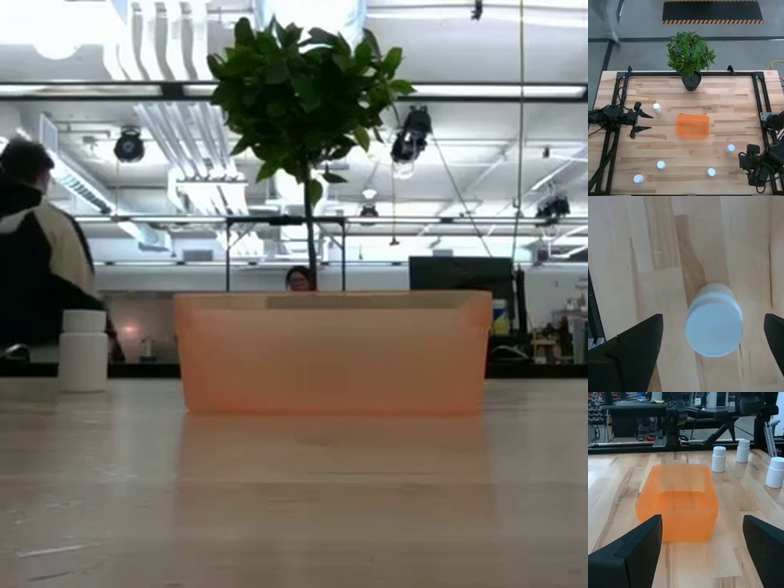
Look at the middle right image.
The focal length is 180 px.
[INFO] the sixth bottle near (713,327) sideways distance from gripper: 3 millimeters to the left.
